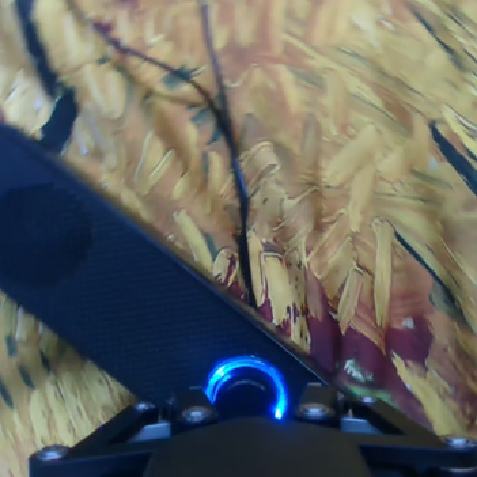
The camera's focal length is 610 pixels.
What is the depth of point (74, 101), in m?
0.315
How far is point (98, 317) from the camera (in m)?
0.270
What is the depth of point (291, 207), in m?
0.328
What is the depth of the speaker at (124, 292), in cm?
26.7
